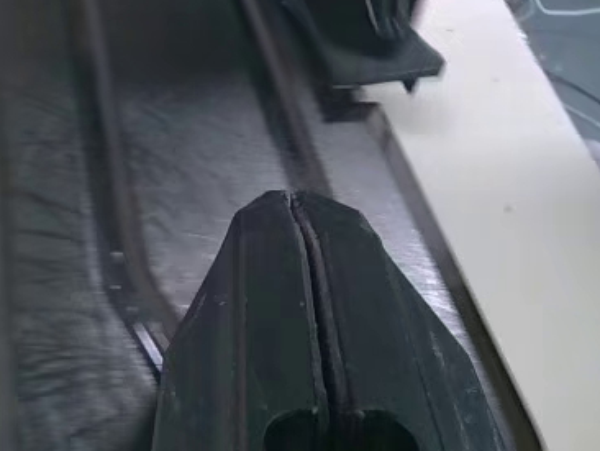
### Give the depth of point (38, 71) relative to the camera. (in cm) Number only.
11.4

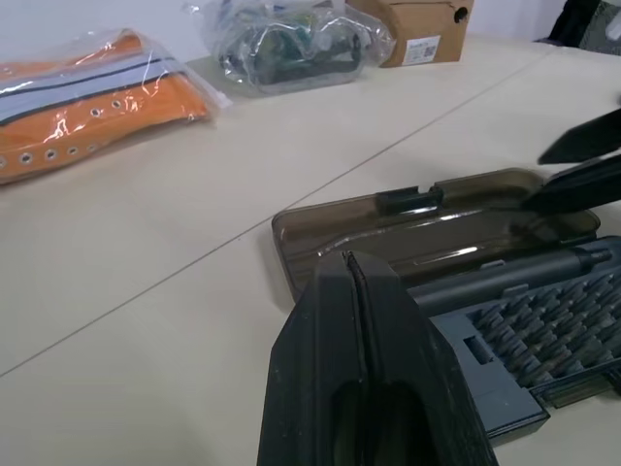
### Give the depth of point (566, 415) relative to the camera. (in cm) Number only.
15.8

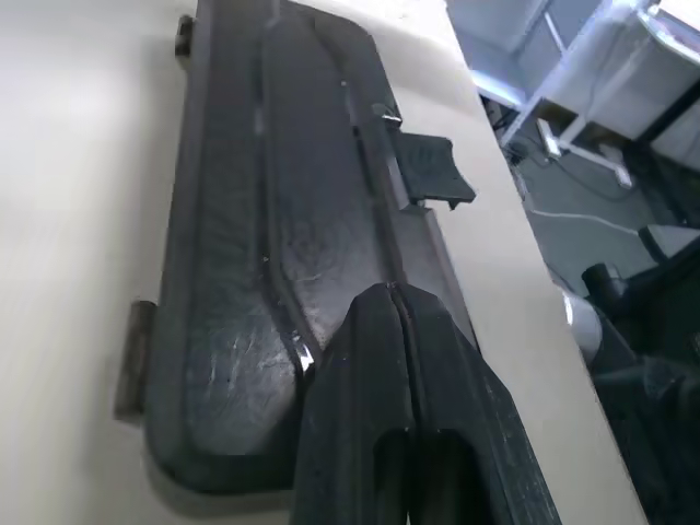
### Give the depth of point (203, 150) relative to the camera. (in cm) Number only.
11.9

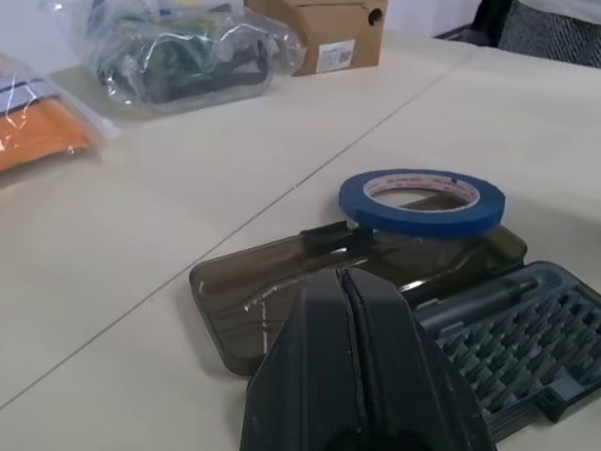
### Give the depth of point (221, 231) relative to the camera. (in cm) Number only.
32.5

